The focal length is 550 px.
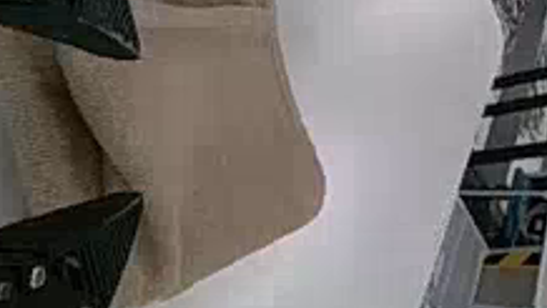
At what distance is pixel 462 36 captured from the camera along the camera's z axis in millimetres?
703

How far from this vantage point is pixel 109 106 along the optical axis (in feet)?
0.90

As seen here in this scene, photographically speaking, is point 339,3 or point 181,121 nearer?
point 181,121

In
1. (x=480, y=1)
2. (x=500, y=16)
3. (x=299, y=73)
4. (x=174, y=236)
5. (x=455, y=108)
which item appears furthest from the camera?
(x=500, y=16)

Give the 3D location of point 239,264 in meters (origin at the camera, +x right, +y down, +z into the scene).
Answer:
(-0.022, 0.076, 0.387)

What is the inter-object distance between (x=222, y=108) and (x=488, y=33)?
22.80 inches

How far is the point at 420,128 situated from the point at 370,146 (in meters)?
0.10

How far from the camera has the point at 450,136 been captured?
640 millimetres

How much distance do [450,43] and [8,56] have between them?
0.55m

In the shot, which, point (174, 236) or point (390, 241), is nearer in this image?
point (174, 236)

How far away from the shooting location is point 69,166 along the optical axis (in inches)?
11.10

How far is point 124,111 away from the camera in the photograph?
0.28 m

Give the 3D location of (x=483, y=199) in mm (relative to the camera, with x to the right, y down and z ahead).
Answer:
(1022, 221, 2576)

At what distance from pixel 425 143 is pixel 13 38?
0.44 metres

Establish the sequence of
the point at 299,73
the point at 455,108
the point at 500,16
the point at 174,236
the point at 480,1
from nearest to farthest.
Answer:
the point at 174,236 < the point at 299,73 < the point at 455,108 < the point at 480,1 < the point at 500,16

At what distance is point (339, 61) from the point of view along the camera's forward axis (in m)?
0.50

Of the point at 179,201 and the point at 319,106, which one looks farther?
the point at 319,106

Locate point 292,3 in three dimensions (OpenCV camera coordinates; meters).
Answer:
(0.017, -0.129, 0.459)

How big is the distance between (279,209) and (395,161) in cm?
21.7

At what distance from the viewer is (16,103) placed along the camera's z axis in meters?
0.27

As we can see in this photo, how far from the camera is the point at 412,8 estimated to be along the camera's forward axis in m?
0.61

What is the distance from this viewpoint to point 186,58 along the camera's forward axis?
1.040 feet

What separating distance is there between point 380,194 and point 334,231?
0.08 metres
